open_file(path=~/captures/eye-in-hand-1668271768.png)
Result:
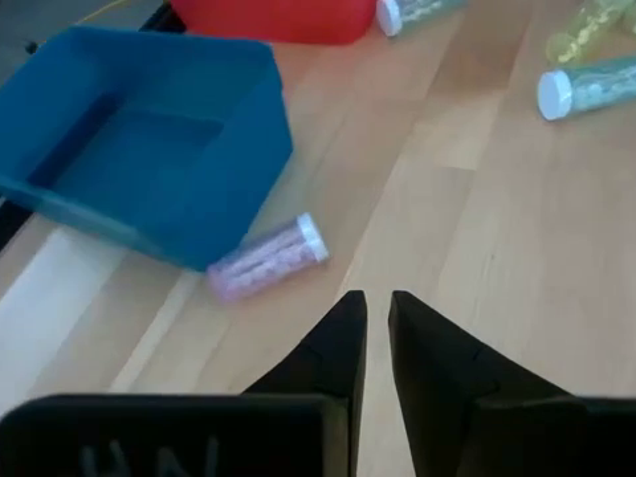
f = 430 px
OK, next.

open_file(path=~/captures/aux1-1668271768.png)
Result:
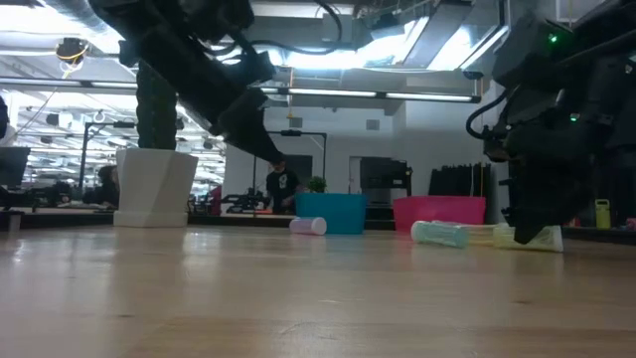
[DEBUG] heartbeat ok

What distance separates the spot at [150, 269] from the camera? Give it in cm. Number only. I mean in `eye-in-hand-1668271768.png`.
26.4
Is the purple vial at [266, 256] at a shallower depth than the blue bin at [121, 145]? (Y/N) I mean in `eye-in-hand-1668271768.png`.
Y
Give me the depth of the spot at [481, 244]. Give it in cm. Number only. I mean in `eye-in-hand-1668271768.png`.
21.9
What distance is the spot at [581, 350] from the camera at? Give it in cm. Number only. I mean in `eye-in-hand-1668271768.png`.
18.0
